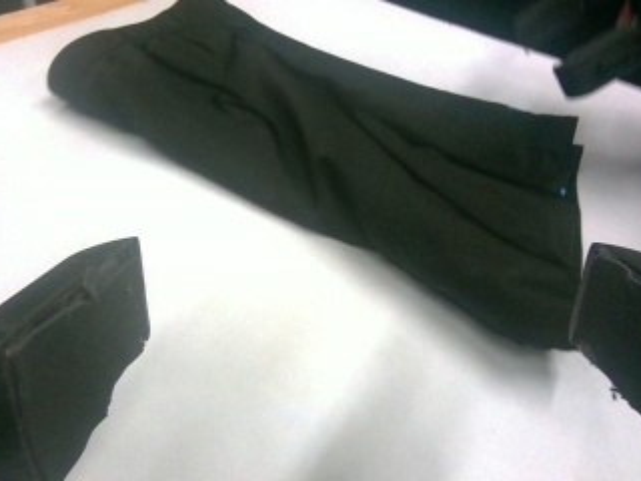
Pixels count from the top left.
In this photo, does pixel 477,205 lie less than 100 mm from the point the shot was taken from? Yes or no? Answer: no
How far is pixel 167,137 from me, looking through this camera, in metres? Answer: 0.268 m
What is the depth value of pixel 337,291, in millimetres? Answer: 216 mm
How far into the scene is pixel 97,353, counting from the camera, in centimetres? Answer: 7.2 cm
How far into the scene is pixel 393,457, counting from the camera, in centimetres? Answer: 16.6 cm
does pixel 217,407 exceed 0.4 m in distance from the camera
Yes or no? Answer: no
